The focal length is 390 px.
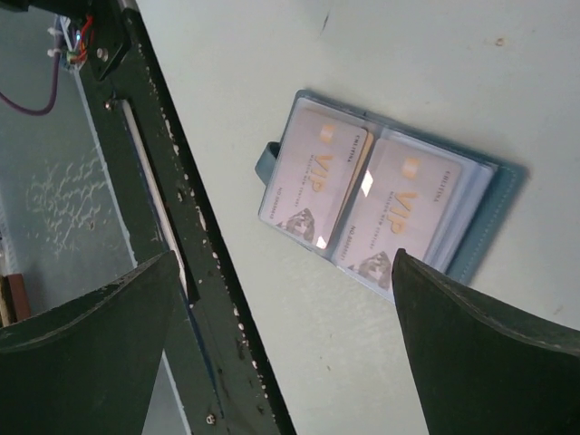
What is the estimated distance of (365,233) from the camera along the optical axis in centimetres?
24.8

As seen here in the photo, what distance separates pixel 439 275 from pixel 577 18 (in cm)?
16.5

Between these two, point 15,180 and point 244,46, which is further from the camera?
point 15,180

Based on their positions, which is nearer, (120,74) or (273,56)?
(273,56)

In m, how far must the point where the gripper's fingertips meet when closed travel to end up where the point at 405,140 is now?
0.124

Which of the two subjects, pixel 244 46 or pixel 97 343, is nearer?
pixel 97 343

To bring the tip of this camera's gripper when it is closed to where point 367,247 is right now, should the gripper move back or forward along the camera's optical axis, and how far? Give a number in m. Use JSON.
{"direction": "forward", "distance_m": 0.099}

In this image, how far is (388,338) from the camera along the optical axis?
10.18 inches

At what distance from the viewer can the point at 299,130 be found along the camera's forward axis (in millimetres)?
271

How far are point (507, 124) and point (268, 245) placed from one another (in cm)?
18.6

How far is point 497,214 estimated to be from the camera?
8.32 inches

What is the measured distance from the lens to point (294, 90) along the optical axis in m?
0.292

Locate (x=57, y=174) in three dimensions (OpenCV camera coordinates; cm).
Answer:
(-32.1, -5.9, 53.4)

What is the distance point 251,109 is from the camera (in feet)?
1.046

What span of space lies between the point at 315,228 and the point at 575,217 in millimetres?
148

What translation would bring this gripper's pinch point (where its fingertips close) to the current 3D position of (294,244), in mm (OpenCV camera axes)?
(5, 4, 151)

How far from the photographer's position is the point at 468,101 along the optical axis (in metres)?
0.220

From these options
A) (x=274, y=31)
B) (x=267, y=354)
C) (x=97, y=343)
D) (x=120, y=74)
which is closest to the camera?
(x=97, y=343)

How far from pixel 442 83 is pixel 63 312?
0.728ft

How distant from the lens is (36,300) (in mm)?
603

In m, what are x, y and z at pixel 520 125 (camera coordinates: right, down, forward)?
(0.122, -0.049, 0.206)

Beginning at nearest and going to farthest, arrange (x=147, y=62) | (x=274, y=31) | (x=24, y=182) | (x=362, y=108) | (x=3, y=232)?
(x=362, y=108)
(x=274, y=31)
(x=147, y=62)
(x=24, y=182)
(x=3, y=232)

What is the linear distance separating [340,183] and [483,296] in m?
0.167

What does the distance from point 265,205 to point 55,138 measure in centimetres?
39.8

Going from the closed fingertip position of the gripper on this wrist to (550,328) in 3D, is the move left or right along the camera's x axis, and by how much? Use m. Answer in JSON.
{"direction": "right", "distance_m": 0.056}

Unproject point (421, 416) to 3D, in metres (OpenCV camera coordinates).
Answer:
(0.084, 0.127, 0.248)

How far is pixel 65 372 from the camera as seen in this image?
7.3 centimetres
